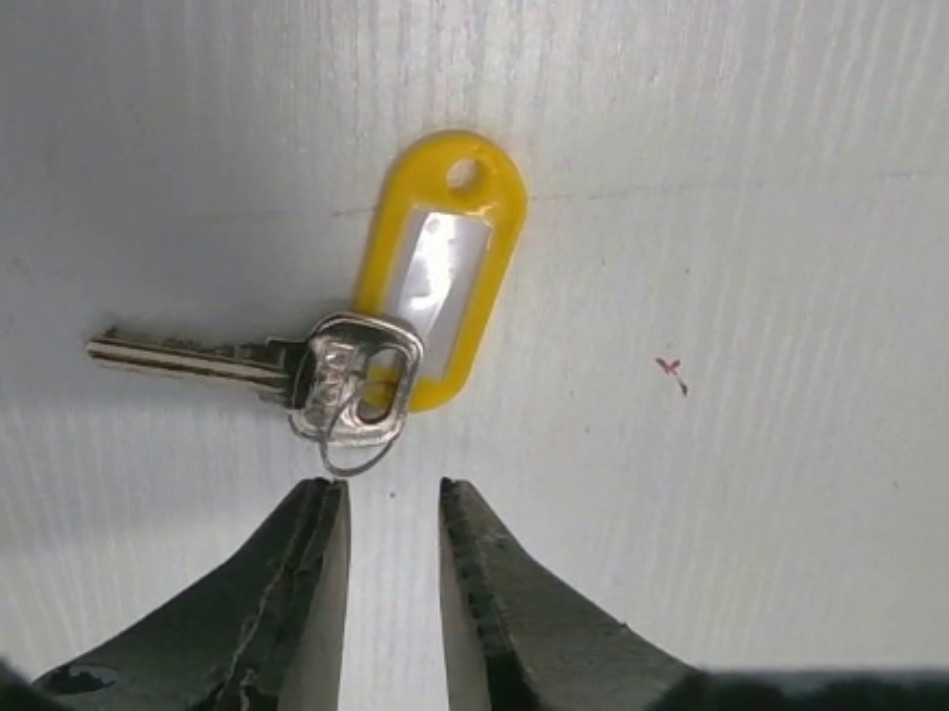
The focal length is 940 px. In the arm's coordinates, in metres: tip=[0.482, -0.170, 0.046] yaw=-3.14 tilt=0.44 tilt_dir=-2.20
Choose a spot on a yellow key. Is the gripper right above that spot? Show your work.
Yellow key: at (423, 298)
Spot straight below the gripper: (360, 424)
Gap right in the image ~ 0.011 m
Gap up in the image ~ 0.024 m
Image right, in the arm's axes = (cos(yaw), sin(yaw)) = (cos(-3.14), sin(-3.14)) = (-1.000, -0.002)
Image up, in the arm's axes = (-sin(yaw), cos(yaw)) = (0.002, -1.000)
Move = gap right * image right + gap up * image up = 0.011 * (-1.000, -0.002) + 0.024 * (0.002, -1.000) = (-0.011, -0.024) m
Goal = tip + move = (0.482, -0.170) + (-0.011, -0.024) = (0.471, -0.194) m
Distance to move = sqrt((-0.011)**2 + (-0.024)**2) = 0.026 m
Lined up (within 0.02 m)? 0.026 >= 0.02, so no
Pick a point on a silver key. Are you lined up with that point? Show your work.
Silver key: at (196, 358)
Spot straight below the gripper: (360, 424)
Gap right in the image ~ -0.027 m
Gap up in the image ~ 0.017 m
Image right, in the arm's axes = (cos(yaw), sin(yaw)) = (cos(-3.14), sin(-3.14)) = (-1.000, -0.002)
Image up, in the arm's axes = (-sin(yaw), cos(yaw)) = (0.002, -1.000)
Move = gap right * image right + gap up * image up = -0.027 * (-1.000, -0.002) + 0.017 * (0.002, -1.000) = (0.027, -0.017) m
Goal = tip + move = (0.482, -0.170) + (0.027, -0.017) = (0.509, -0.187) m
Distance to move = sqrt(0.027**2 + (-0.017)**2) = 0.032 m
Lined up (within 0.02 m)? 0.032 >= 0.02, so no
